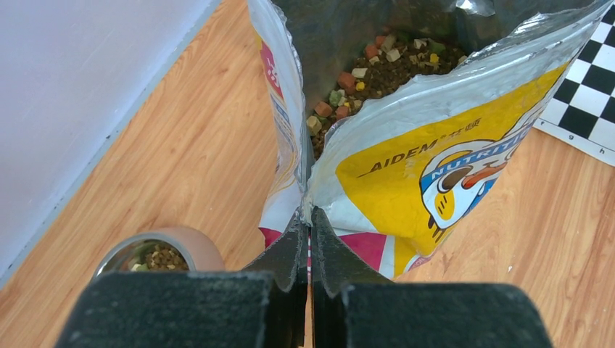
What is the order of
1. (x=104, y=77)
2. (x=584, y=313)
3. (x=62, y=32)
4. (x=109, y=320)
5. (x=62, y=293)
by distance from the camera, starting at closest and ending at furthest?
1. (x=109, y=320)
2. (x=584, y=313)
3. (x=62, y=32)
4. (x=62, y=293)
5. (x=104, y=77)

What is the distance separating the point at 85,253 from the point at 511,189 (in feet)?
1.87

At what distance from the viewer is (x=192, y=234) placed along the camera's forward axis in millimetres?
399

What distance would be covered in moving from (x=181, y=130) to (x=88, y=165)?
0.15m

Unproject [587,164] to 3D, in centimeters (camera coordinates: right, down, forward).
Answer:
(34.2, -1.5, 38.6)

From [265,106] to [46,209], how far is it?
13.95 inches

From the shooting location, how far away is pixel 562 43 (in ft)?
0.40

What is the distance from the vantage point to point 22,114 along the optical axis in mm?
385

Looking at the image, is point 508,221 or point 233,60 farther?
point 233,60

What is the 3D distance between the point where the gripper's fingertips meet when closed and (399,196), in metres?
0.06

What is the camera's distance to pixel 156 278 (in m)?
0.03

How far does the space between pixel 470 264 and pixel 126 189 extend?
0.47 meters

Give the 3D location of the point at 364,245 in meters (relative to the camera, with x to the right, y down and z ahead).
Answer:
(0.030, 0.040, 0.183)

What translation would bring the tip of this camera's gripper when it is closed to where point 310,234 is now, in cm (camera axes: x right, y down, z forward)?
(0.0, 0.3, -4.0)

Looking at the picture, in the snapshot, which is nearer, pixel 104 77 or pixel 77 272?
pixel 77 272

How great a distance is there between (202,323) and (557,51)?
0.16 metres

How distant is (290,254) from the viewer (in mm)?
89

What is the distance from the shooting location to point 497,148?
7.10 inches

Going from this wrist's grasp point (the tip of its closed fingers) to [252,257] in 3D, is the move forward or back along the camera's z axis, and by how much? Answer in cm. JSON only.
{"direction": "forward", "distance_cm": 25.1}

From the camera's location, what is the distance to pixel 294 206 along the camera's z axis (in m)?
0.14

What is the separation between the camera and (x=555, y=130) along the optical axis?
40.3 centimetres

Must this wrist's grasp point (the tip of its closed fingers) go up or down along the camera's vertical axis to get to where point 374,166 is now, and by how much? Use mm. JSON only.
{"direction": "up", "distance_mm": 22}

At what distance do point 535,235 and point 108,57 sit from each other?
615 mm

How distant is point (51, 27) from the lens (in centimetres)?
37.4

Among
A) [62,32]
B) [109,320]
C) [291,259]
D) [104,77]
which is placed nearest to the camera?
[109,320]

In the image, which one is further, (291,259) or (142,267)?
(142,267)

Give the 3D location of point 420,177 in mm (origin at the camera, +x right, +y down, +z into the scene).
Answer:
(60, 0, 175)
